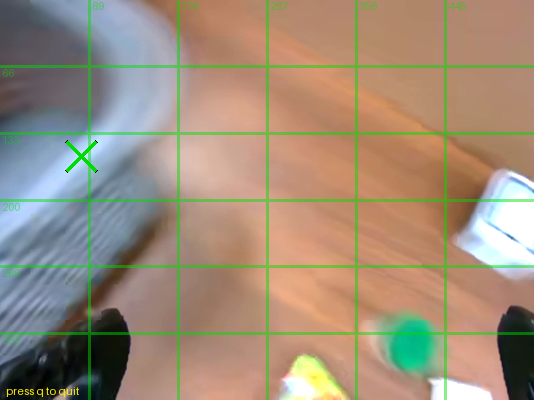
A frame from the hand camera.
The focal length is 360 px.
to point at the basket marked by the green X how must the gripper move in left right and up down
Left: 137 mm; up: 3 mm
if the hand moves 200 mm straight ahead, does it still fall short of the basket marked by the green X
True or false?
False
